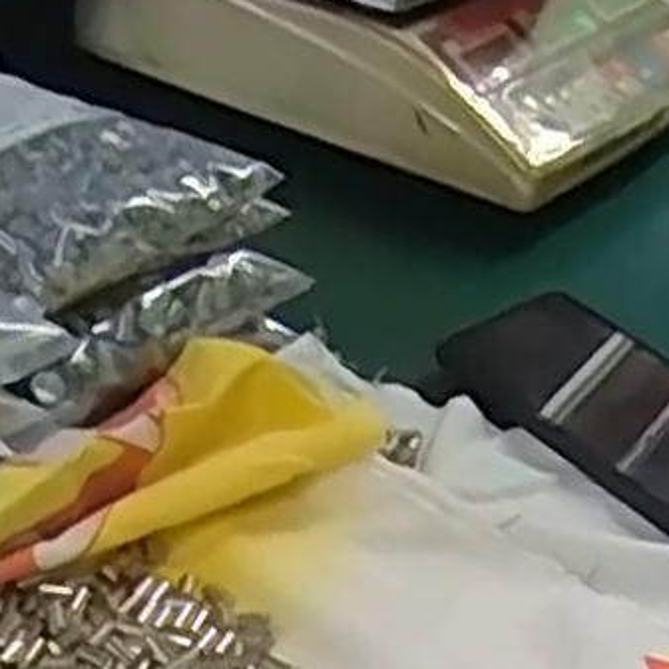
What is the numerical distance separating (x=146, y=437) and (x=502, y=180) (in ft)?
0.952

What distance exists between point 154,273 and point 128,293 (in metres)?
0.013

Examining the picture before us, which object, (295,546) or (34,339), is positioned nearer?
(34,339)

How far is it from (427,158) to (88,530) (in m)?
0.336

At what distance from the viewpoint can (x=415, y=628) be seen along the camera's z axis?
1.374 feet

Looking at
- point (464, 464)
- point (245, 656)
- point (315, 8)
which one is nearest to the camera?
point (245, 656)

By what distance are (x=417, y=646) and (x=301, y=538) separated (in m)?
0.065

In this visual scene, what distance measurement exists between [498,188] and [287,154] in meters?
0.144

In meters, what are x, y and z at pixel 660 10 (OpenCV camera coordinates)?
(0.203, -0.201, 0.821)

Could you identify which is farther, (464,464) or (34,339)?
(464,464)

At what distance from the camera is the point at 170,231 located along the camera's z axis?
489 millimetres

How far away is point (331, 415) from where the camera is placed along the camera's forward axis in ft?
1.632

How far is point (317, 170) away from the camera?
758 mm

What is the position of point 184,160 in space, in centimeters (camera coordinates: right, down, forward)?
(-5.8, -6.7, 50.9)

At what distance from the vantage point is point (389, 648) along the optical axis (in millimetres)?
411

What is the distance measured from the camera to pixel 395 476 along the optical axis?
0.472 meters

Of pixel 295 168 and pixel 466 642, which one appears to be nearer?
pixel 466 642

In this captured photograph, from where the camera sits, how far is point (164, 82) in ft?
2.578

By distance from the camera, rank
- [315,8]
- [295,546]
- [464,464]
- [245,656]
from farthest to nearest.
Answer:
[315,8] → [464,464] → [295,546] → [245,656]

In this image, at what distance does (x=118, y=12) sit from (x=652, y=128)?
31.4 centimetres

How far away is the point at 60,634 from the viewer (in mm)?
406

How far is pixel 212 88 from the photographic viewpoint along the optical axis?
766mm

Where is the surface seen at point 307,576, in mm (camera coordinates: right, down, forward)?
(-9, 82, 437)
